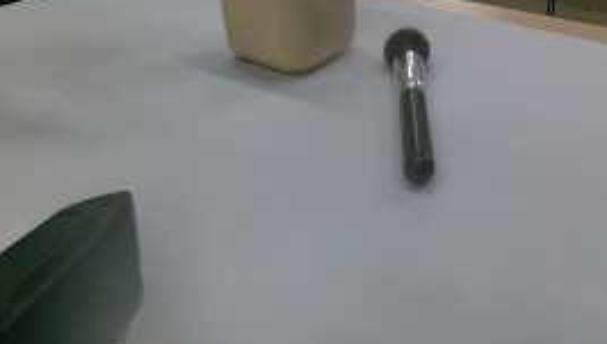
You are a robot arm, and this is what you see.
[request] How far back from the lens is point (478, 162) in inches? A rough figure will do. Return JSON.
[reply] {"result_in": 10}
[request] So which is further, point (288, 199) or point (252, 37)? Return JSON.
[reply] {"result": "point (252, 37)"}
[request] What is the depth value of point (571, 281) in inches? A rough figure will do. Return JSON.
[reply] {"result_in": 8}
